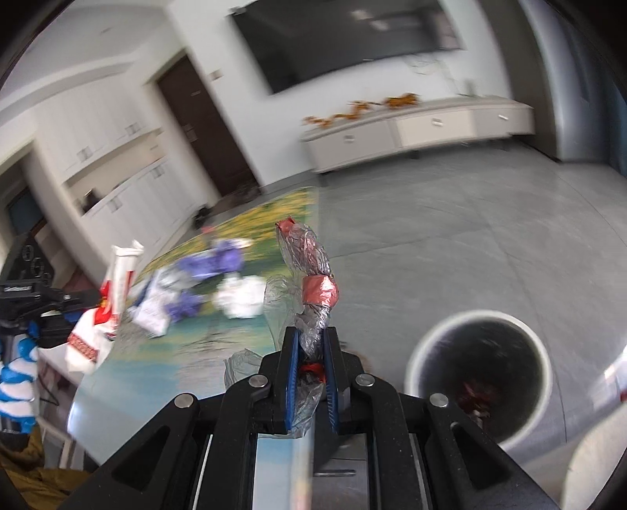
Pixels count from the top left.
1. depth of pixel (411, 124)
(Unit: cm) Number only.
127.7
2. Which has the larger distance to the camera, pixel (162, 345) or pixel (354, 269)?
pixel (354, 269)
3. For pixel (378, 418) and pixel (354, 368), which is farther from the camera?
pixel (354, 368)
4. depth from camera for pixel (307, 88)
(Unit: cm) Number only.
142.3
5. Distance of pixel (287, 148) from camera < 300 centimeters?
yep
